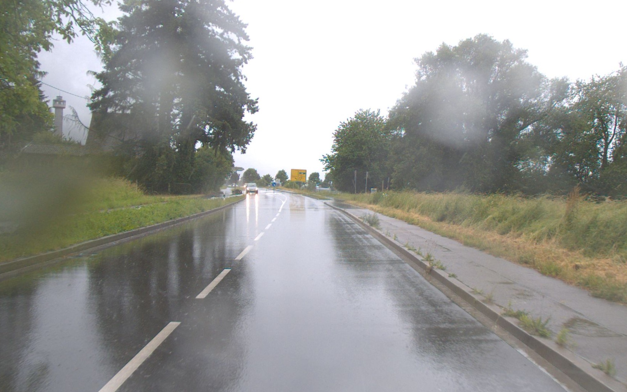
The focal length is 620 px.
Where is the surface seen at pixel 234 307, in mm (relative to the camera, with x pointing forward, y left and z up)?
(7854, 991, -1343)

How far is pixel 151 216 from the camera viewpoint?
2258 cm

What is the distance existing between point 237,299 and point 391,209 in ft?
82.9

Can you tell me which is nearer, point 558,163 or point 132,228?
point 132,228

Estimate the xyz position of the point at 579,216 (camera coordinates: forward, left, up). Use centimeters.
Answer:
(1407, -613, -45)

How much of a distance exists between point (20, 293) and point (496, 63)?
65.1 meters

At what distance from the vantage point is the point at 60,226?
49.7 ft

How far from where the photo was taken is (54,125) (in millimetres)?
15789

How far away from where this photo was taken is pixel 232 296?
8747 mm

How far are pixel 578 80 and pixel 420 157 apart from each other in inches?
785

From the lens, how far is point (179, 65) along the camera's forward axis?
179 feet

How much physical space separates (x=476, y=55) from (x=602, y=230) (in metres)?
59.0

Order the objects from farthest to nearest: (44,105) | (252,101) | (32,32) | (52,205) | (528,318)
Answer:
(252,101)
(52,205)
(44,105)
(32,32)
(528,318)

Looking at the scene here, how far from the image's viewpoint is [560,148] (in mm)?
65391

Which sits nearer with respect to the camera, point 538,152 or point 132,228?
point 132,228

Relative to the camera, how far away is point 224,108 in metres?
56.1

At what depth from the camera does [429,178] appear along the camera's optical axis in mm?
74651

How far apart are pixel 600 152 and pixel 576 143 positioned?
489 cm

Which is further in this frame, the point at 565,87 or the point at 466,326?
the point at 565,87

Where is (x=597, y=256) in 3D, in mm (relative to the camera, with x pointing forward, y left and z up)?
(11436, -5314, -1070)

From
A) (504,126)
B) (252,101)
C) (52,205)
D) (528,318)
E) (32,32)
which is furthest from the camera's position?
(504,126)

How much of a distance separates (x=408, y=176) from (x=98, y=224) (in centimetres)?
6058

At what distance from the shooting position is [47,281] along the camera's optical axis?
12760 millimetres
